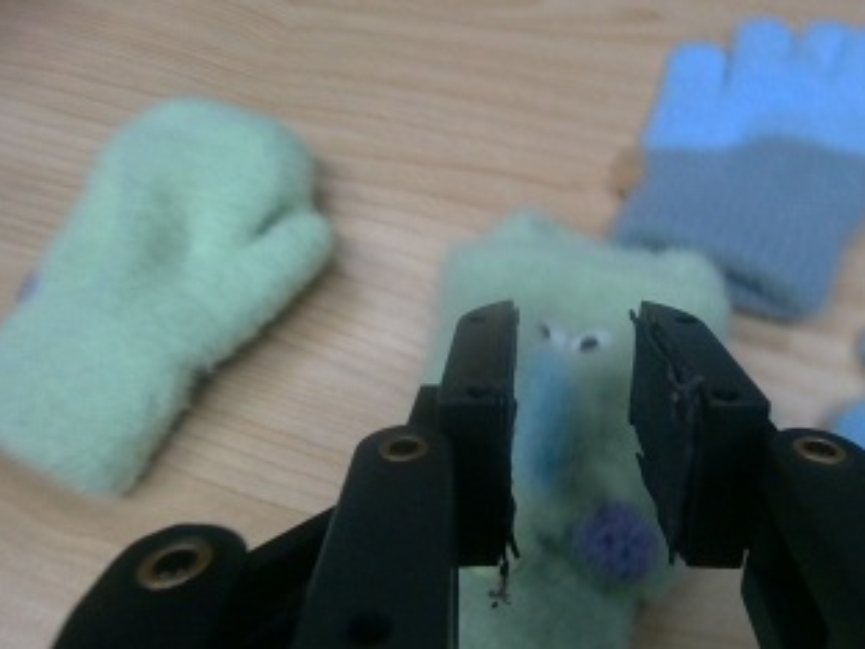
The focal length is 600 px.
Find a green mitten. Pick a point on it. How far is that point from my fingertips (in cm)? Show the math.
Where the fingertips would meet: at (563, 363), depth ~ 11.2 cm
Green mitten: at (189, 247), depth ~ 16.1 cm
Ahead = object depth - fingertip depth = 16.1 - 11.2 = 4.9 cm
Right of the fingertips ~ -9.7 cm
Down from the fingertips ~ -2.8 cm
Distance = sqrt(ahead**2 + right**2 + down**2) = sqrt(4.9**2 + (-9.7)**2 + (-2.8)**2) = 11.2 cm
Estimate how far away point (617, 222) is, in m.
0.16
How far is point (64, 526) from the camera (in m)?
0.14
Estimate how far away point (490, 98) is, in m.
0.21
